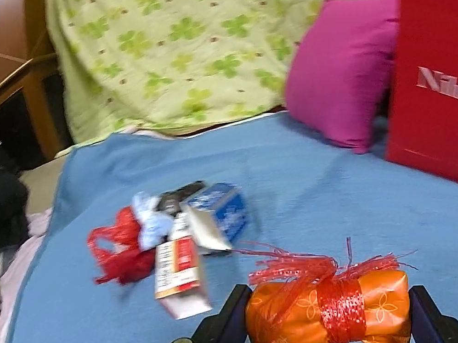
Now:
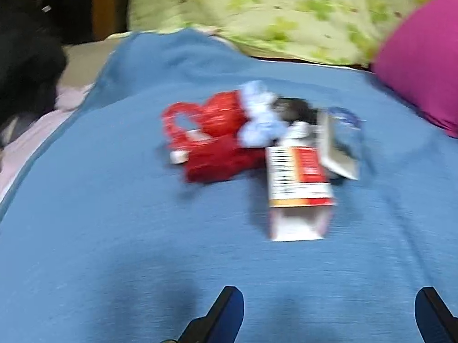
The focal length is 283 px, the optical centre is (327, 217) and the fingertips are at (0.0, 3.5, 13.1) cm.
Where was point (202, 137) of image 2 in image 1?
[119, 249]
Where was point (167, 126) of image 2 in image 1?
[92, 250]
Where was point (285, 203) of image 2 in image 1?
[165, 294]
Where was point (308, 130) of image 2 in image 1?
[189, 218]
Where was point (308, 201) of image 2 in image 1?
[179, 288]
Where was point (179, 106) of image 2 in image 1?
[95, 231]
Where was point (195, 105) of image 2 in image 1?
[105, 227]
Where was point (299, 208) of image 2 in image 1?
[177, 293]
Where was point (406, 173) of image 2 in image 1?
[299, 218]
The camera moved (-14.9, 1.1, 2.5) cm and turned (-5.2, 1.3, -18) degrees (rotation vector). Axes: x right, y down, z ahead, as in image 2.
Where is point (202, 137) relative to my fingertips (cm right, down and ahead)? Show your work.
Same point in image 1: (119, 249)
Lens distortion: too large to triangulate
Depth ≈ 27.0 cm
Right of the camera ≈ -13.2 cm
Down from the camera ≈ -8.5 cm
From the fingertips = (right, down, depth) − fingertips = (-13.2, -8.5, 27.0) − (0.0, 3.5, 13.1) = (-13.2, -12.0, 13.9) cm
Between the fingers? no
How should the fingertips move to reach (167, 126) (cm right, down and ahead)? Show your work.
Same point in image 1: (92, 250)
Lens distortion: too large to triangulate
Depth ≈ 24.1 cm
Right of the camera ≈ -16.0 cm
Down from the camera ≈ -9.2 cm
From the fingertips = (right, down, depth) − fingertips = (-16.0, -9.2, 24.1) − (0.0, 3.5, 13.1) = (-16.0, -12.7, 11.0) cm
Between the fingers? no
